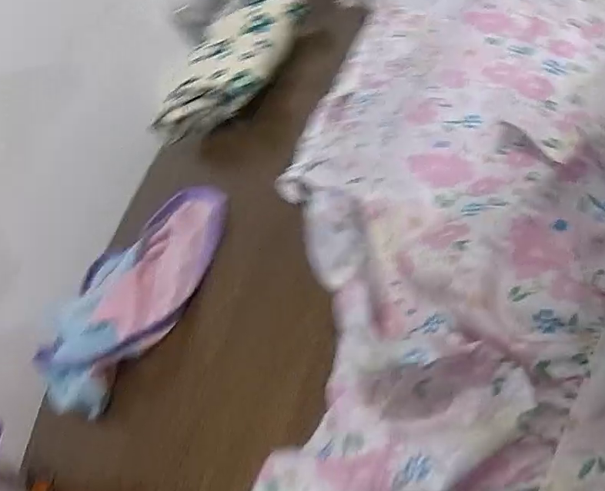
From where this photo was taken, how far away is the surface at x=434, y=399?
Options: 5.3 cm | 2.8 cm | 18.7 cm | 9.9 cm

18.7 cm

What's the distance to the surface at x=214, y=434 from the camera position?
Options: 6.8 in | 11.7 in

11.7 in

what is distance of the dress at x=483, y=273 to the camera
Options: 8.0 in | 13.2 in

8.0 in

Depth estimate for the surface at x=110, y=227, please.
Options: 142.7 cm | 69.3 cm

69.3 cm

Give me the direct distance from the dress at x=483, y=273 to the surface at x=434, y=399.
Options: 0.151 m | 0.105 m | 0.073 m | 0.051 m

0.051 m

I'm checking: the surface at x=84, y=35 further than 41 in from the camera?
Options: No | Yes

No

